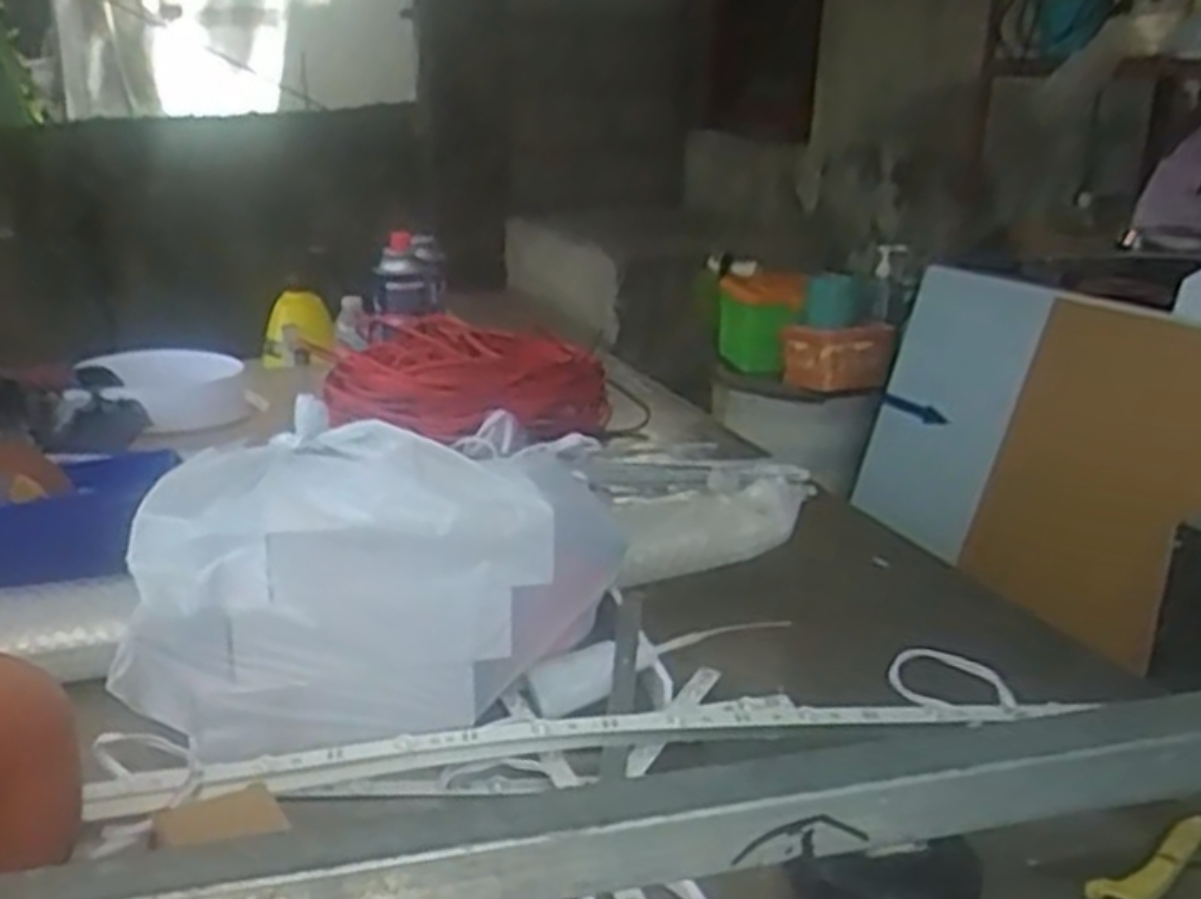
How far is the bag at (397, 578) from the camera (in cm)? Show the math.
Edges: (128, 621), (624, 549)
True span ≈ 32.2 cm
Span in the image = sqrt((624 - 128)^2 + (621 - 549)^2) = 501 px
Focal length ≈ 1180 px
Depth = focal length * true span / span in the image = 1180 * 32.2 / 501 = 75.8 cm
